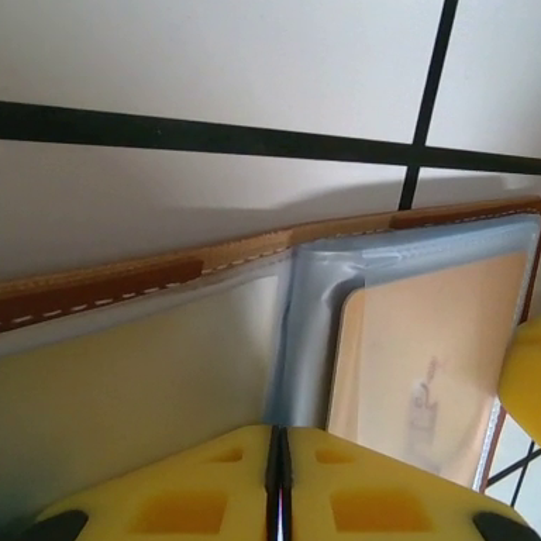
With sorted(objs, key=lambda o: -o.x), would the card holder @ (37, 309) appear after or before a detection at the image's centre column?
Answer: after
To move the yellowish card @ (423, 345) closer to the middle of the picture, which way would it have to go, right or left?
Answer: left
